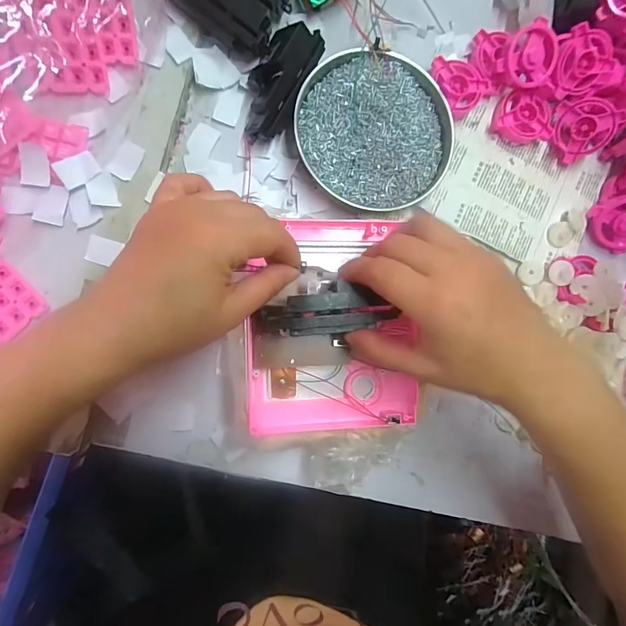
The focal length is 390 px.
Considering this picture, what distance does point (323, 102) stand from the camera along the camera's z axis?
33.3 centimetres

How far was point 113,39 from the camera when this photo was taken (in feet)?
0.99

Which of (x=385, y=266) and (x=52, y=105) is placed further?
(x=52, y=105)

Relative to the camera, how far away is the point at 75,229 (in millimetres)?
306

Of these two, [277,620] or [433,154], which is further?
[433,154]

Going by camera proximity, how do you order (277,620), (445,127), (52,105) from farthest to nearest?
(445,127), (52,105), (277,620)

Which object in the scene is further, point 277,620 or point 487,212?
point 487,212

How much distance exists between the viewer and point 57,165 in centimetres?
29.7

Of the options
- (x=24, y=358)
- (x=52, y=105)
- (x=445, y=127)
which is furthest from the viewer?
(x=445, y=127)

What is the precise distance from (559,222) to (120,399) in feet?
1.40

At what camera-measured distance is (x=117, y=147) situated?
1.022 feet

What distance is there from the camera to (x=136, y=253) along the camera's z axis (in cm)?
21.3

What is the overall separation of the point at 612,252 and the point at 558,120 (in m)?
0.14

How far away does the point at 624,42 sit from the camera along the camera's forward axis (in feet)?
1.18

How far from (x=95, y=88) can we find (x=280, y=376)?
10.52 inches

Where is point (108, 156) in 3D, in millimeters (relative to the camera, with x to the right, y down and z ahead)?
(-160, -123, 309)

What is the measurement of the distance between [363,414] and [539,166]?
293 mm

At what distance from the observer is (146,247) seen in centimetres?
21.2

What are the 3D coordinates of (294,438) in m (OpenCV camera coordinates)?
(-0.015, 0.097, 0.306)

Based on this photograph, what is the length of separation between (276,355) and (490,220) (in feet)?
0.78

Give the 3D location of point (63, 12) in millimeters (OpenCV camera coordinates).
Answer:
(-178, -214, 281)

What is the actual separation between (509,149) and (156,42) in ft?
1.06

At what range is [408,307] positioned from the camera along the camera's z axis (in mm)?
217
